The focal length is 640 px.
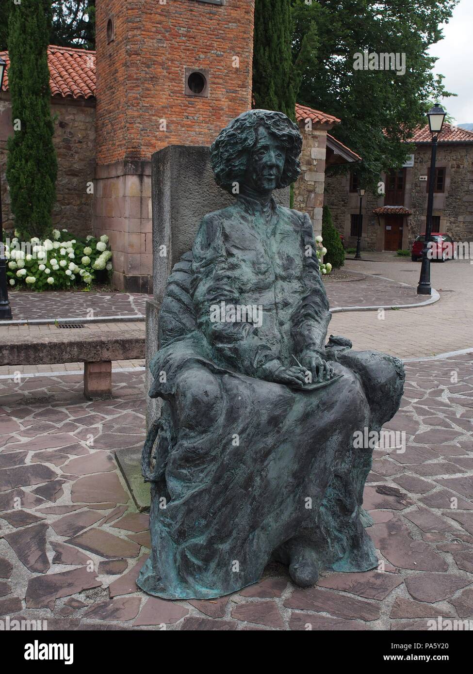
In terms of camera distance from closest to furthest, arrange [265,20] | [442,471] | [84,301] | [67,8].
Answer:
[442,471], [84,301], [265,20], [67,8]

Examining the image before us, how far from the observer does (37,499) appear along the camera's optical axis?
3.98m

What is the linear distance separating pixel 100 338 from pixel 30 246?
30.9 feet

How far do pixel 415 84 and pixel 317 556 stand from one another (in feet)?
73.5

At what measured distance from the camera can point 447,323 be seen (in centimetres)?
1160

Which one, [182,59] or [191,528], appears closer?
[191,528]

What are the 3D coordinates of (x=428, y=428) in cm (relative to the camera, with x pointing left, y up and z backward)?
(-165, -78, -547)

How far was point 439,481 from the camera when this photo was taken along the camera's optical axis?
4.37 m

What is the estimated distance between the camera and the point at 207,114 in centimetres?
1405

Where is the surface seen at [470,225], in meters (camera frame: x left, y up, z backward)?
(-13.62, 6.50, -37.09)

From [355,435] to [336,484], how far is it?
0.28 meters

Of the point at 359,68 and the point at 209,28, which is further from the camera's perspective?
the point at 359,68

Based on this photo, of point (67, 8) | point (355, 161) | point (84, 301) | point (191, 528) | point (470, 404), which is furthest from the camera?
point (67, 8)

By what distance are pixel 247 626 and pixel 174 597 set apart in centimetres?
38

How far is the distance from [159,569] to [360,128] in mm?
21182

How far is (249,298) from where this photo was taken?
3.25 metres

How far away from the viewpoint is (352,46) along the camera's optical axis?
21188 millimetres

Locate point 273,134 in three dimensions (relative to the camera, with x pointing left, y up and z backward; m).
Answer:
(-0.19, 1.03, -3.25)

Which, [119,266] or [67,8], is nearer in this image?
[119,266]

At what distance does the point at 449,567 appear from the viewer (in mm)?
3258

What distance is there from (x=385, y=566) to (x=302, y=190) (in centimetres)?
1663

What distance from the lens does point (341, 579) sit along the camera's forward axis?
3117mm

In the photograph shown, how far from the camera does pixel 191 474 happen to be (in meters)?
2.95
